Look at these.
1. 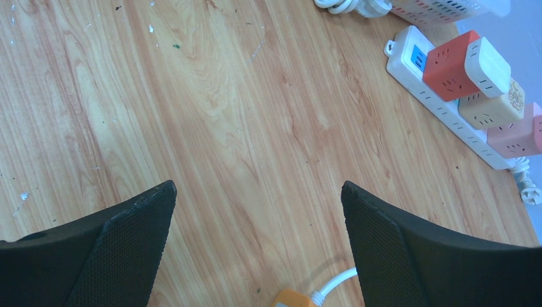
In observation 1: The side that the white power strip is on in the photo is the right.
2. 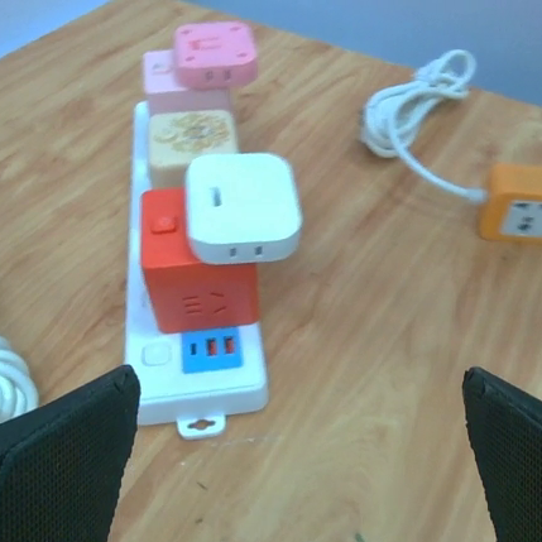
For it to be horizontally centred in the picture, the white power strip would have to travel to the right.
